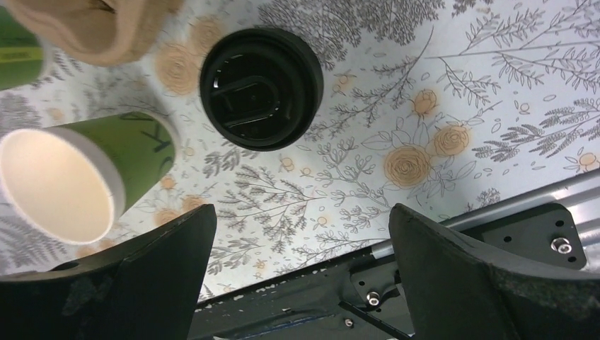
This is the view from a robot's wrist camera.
Query: Toward the black lid: must the cup shift left or right in the frame?
Result: Right
Query: Which direction on screen, down or up, brings the black lid to the cup?
Result: Down
Query: If the gripper moves 30 millimeters straight forward, do its fingertips undershoot the position level with the cup? Answer yes or no.
Result: Yes
